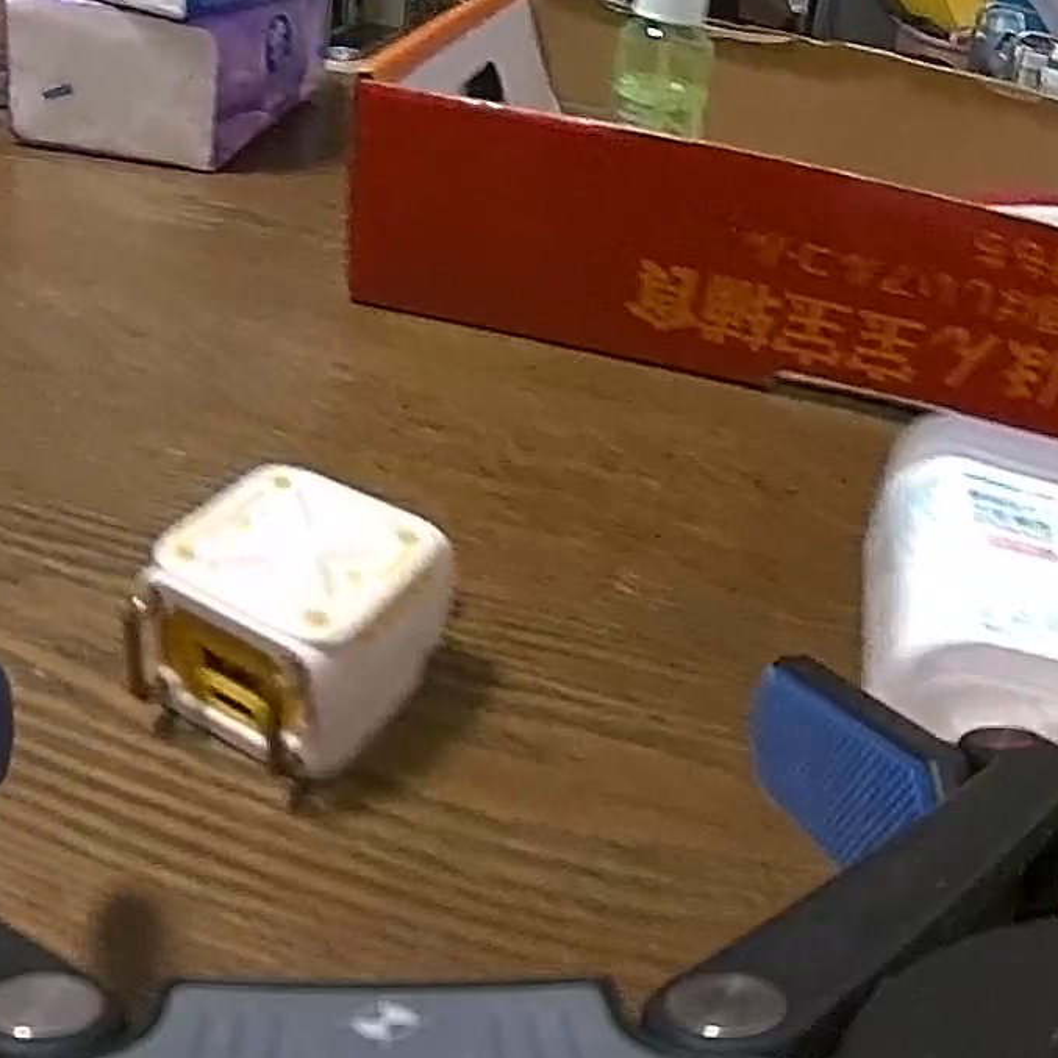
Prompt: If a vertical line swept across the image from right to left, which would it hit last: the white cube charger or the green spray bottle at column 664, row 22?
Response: The white cube charger

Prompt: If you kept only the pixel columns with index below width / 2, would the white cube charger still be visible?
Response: Yes

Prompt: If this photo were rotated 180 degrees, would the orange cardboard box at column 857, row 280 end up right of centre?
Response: No

